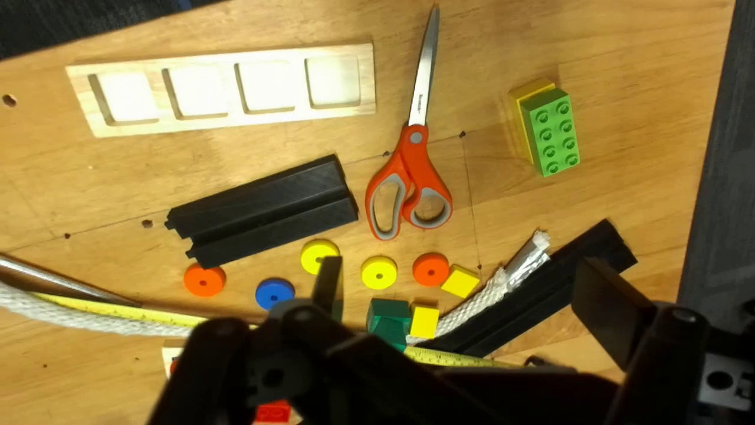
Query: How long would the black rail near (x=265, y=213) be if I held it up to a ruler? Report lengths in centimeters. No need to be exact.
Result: 15 centimeters
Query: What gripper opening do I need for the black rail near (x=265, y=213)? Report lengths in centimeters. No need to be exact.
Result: 6 centimeters
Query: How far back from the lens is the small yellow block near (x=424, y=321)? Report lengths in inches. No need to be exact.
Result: 18 inches
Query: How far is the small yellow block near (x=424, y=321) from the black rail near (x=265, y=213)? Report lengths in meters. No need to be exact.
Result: 0.20 meters
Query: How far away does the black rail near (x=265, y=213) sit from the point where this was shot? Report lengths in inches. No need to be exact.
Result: 15 inches
